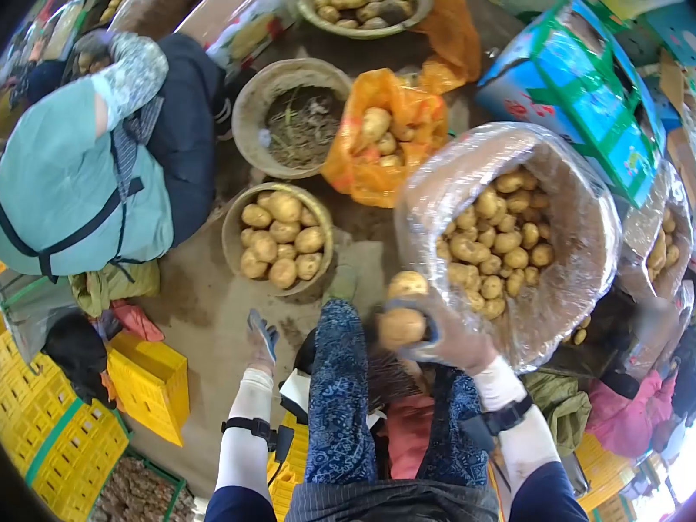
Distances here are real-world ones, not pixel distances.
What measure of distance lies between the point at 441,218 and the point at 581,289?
1.489ft

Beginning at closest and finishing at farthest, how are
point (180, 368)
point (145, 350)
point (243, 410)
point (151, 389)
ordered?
point (243, 410) → point (151, 389) → point (145, 350) → point (180, 368)

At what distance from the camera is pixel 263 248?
0.546 m

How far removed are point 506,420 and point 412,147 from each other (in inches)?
22.14

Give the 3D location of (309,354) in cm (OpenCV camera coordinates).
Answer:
(-12.4, 29.9, 81.9)

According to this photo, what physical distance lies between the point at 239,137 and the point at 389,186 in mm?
348

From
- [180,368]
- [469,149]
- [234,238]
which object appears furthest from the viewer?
[180,368]

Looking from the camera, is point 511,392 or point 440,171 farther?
point 440,171

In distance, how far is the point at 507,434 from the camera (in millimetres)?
260

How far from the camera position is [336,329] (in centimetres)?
74.6

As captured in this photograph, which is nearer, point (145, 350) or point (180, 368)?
point (145, 350)

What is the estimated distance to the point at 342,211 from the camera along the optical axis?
780 millimetres

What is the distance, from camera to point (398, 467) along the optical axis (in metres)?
0.705

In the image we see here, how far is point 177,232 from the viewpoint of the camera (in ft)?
1.555

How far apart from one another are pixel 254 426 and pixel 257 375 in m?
0.104

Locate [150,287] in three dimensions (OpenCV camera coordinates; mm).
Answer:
(-736, 106, 796)

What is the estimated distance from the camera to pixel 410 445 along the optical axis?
737mm

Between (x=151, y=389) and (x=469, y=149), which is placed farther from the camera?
(x=151, y=389)

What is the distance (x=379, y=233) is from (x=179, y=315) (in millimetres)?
887

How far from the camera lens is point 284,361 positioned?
96.5 centimetres

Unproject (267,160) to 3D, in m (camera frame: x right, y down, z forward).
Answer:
(-0.190, -0.232, 0.573)

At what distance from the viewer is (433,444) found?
19.59 inches

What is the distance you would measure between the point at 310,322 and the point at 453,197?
25.95 inches
